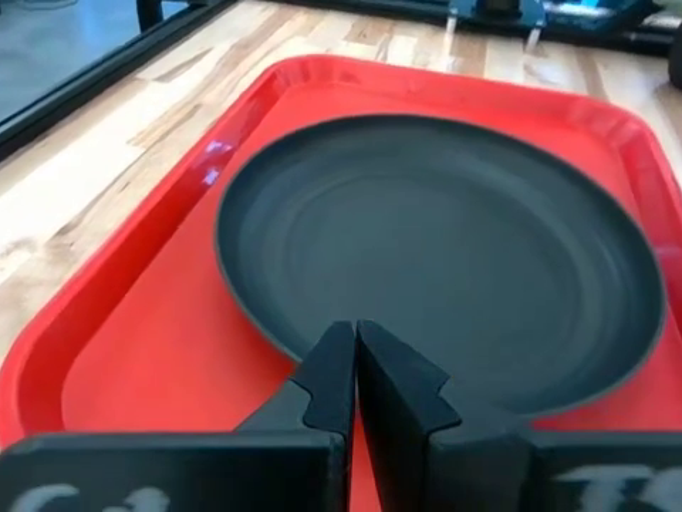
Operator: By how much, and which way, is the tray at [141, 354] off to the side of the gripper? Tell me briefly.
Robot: 100 millimeters left to line up with the tray.
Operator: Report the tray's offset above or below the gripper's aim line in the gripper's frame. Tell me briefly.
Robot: Around 73 millimeters down, I think.
